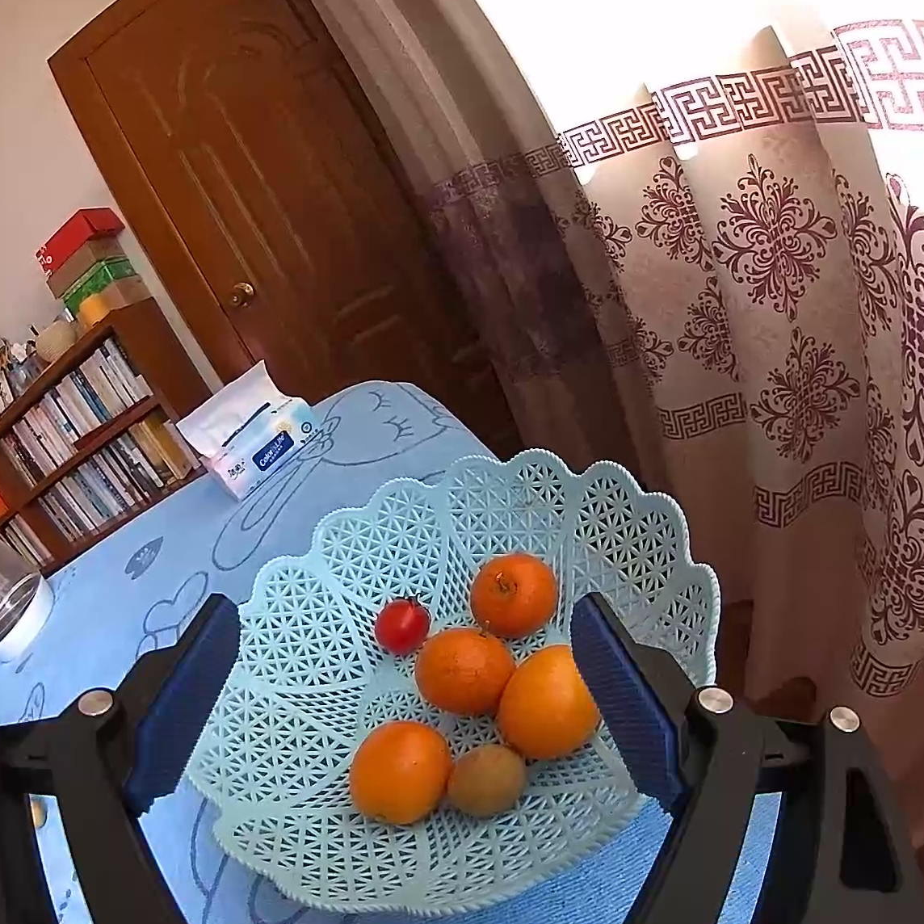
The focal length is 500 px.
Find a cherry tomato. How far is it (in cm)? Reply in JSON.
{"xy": [401, 626], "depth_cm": 22.7}
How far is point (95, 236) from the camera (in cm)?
109.5
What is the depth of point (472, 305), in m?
1.091
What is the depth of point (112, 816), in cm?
4.6
